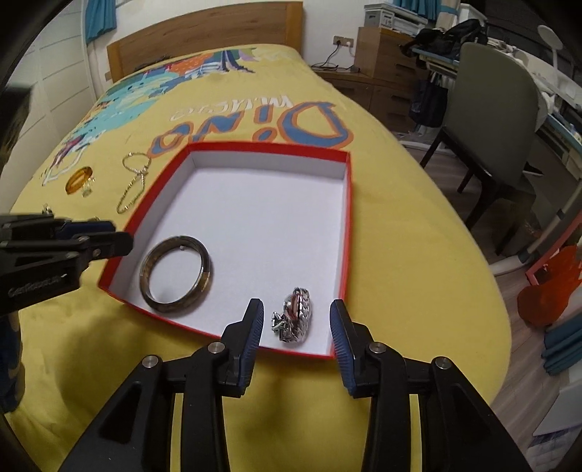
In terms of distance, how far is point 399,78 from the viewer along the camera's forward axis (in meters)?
1.136

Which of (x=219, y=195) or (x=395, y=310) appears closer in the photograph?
(x=395, y=310)

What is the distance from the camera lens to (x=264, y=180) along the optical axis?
0.255 meters

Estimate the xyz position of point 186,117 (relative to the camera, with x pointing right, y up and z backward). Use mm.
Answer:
(-241, 286, -386)

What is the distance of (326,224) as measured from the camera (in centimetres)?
21.8

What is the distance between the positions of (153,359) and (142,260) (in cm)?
17.1

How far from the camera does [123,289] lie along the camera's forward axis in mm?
168

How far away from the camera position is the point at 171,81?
753mm

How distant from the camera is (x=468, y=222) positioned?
0.661 metres

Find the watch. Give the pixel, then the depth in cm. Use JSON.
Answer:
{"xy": [296, 321], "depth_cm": 15.3}

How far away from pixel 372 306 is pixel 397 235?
86 mm

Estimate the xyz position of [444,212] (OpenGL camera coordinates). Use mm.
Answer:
(198, 47, -251)

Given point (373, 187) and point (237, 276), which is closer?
point (237, 276)

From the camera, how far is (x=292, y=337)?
0.488ft

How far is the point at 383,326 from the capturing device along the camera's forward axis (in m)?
0.161

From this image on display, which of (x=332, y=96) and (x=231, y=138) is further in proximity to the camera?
(x=332, y=96)

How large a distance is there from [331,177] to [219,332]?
0.202 meters

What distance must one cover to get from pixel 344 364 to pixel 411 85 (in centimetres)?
185.9
